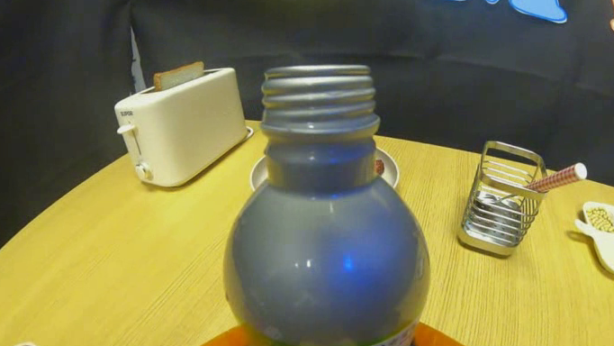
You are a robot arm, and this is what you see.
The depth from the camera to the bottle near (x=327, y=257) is sixty-eight millimetres.
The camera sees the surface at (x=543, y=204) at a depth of three hundred two millimetres.
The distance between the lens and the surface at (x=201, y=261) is three hundred seven millimetres.
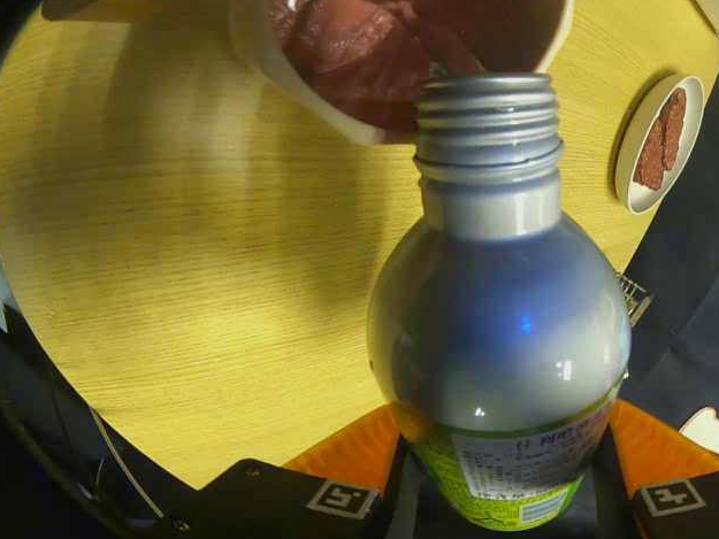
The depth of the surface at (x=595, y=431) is seventy-eight millimetres.
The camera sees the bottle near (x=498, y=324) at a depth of sixty-six millimetres.
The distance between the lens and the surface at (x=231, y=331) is two hundred seventy-two millimetres.
